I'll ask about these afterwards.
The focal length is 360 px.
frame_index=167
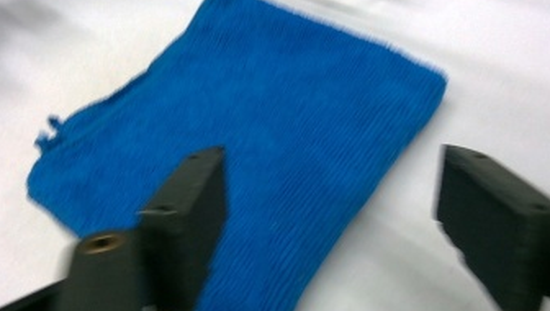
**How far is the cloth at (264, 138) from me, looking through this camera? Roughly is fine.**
about 168 mm

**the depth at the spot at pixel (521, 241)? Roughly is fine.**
about 65 mm

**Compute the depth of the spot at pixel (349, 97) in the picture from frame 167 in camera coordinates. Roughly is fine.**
about 166 mm

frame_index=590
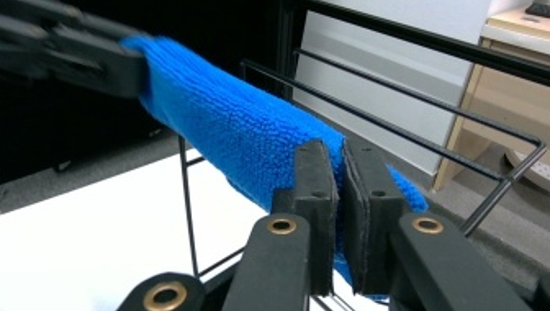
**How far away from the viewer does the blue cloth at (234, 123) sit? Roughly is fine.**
about 137 mm

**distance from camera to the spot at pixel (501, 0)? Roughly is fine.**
about 1134 mm

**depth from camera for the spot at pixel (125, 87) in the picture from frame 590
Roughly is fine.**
about 180 mm

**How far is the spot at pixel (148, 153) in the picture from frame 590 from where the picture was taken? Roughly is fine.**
about 1667 mm

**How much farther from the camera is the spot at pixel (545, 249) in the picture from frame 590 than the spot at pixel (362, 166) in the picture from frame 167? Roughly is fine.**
1113 mm

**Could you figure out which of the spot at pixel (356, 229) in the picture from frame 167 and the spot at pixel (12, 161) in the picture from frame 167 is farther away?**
the spot at pixel (12, 161) in the picture from frame 167

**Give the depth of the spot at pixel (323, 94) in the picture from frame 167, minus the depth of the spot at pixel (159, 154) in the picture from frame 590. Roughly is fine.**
-1488 mm

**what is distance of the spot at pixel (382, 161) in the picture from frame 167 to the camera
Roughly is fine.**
about 149 mm

